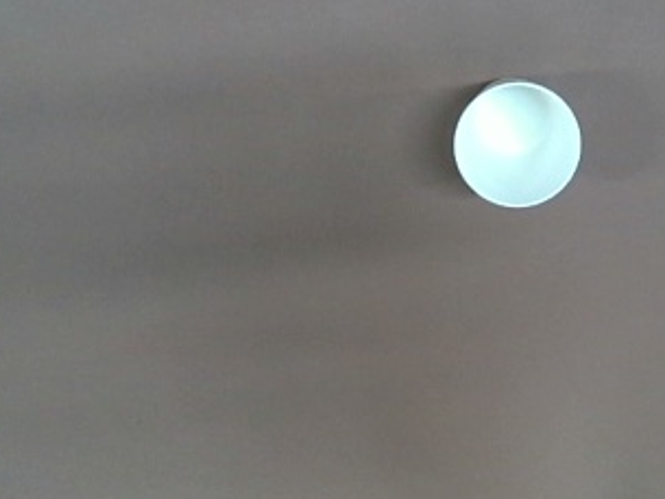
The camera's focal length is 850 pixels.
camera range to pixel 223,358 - 66 cm
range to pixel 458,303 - 62 cm
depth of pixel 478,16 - 55 cm
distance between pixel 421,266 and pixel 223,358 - 17 cm
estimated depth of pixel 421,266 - 61 cm
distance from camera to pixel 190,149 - 61 cm
